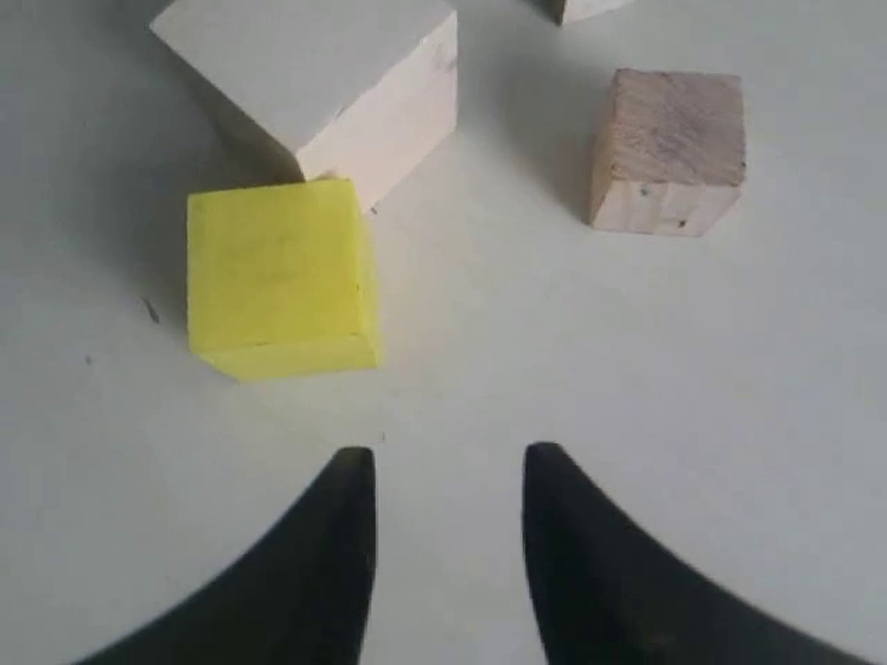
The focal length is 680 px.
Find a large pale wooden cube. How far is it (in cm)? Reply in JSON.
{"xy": [337, 89], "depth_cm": 23.4}
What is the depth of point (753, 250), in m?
0.301
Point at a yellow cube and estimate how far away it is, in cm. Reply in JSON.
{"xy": [282, 276], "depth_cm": 23.4}
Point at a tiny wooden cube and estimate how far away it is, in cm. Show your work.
Pixel: (670, 151)
Endpoints: (665, 233), (673, 72)
Size in pixels = sqrt((673 - 665)^2 + (233 - 72)^2) = 161 px
Real size: about 6.5 cm
Distance from the camera = focal length * real size / size in pixels = 680 * 6.5 / 161 = 27.5 cm
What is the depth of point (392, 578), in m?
0.265
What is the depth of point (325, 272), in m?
0.235
